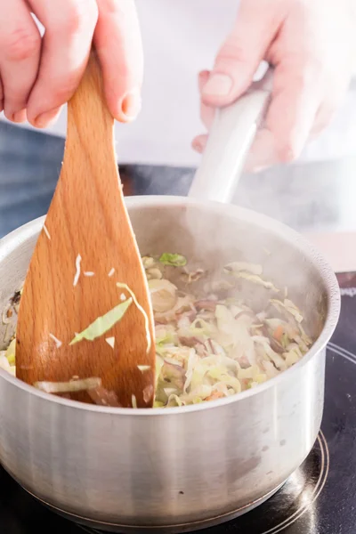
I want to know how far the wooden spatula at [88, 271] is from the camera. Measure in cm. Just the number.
48
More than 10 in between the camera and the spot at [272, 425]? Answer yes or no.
Yes
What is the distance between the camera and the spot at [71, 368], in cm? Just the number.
49
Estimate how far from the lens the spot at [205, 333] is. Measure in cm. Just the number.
60
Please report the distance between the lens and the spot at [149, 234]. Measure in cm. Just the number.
60
